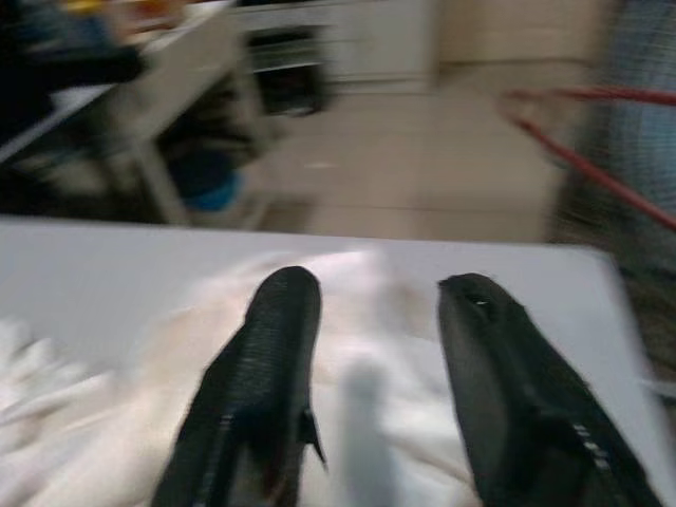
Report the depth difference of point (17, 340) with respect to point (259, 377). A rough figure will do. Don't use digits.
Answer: Two hundred sixty-five millimetres
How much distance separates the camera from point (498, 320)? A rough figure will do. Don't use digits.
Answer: Seventy-five millimetres
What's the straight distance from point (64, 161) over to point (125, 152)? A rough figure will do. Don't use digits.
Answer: One hundred twenty millimetres
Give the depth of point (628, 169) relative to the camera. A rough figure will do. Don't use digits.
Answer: Four hundred seventy millimetres
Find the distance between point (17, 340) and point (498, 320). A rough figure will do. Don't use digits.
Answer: Three hundred seventy-five millimetres
